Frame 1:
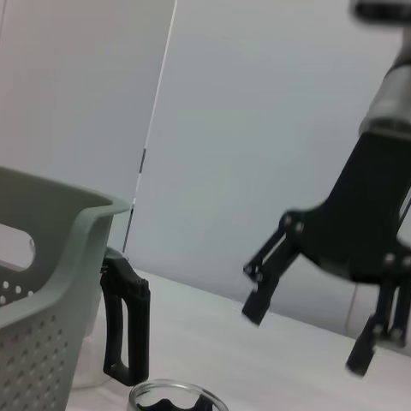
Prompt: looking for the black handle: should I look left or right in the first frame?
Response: left

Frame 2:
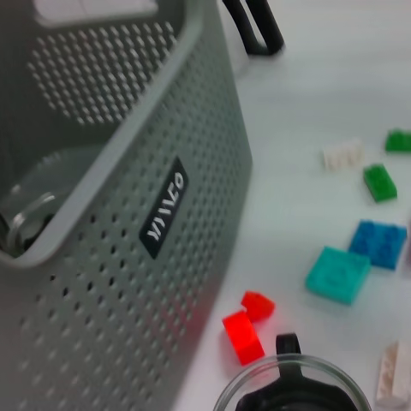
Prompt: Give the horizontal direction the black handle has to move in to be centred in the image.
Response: left

